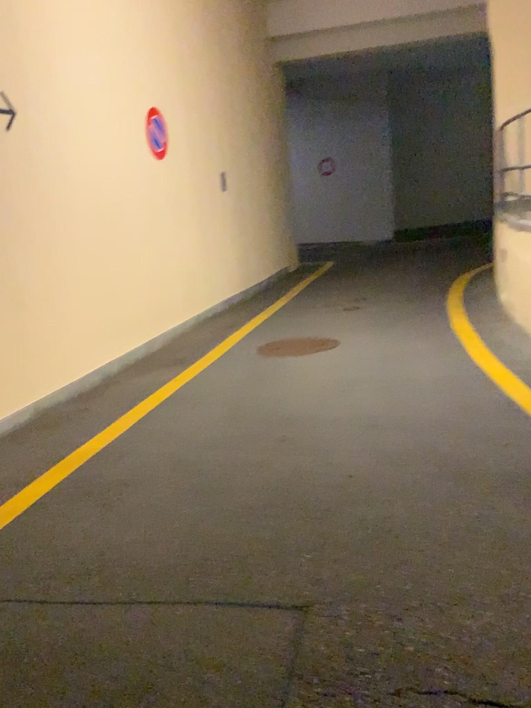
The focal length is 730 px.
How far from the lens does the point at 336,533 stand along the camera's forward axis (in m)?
2.98

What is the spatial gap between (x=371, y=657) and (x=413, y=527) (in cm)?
84

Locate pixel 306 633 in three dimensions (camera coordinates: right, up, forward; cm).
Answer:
(13, -90, 235)

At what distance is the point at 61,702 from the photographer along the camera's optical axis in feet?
7.11

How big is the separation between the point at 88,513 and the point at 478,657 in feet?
6.32

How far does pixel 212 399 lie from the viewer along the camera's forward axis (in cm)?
497

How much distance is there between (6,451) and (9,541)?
126cm

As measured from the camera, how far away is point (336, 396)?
4.80 m

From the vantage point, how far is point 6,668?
92.5 inches

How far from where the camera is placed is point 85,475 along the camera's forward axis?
3.88 metres

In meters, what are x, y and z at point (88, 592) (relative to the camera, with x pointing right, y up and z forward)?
(-0.66, -0.89, 2.72)

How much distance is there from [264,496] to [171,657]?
120cm

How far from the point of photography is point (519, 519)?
293cm

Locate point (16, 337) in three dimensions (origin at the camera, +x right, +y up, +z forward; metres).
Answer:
(-1.62, 0.11, 4.77)

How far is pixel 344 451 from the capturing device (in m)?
3.87

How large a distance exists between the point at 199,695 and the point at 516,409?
2.70 m

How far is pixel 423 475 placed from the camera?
3460 mm
